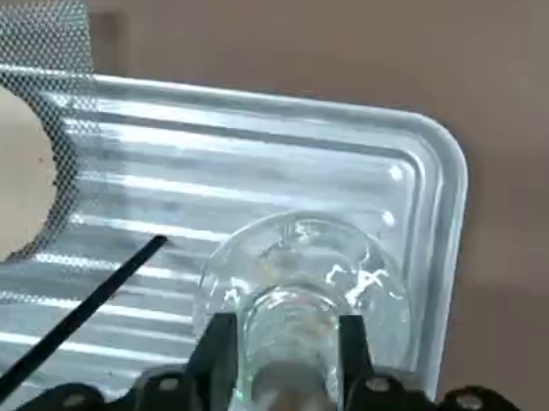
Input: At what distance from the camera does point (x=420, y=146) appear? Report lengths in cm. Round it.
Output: 21 cm.
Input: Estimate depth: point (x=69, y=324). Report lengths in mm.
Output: 176 mm or so.
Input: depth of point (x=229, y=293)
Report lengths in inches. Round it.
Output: Somewhere near 7 in.
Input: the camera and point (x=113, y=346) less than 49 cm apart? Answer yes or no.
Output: Yes.
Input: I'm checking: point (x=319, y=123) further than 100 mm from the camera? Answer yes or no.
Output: Yes.
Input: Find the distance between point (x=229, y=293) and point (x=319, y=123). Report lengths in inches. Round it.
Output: Best guess: 3 in.
